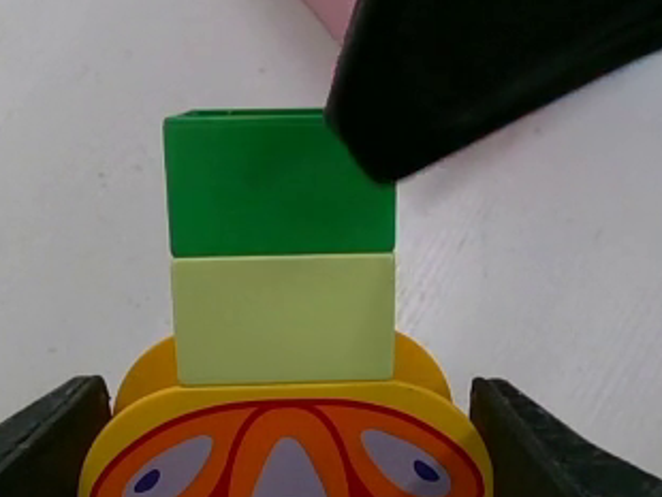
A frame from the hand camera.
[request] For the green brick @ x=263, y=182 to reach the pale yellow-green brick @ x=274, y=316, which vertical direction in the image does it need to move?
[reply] down
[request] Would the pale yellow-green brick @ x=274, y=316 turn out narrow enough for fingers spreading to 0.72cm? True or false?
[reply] false
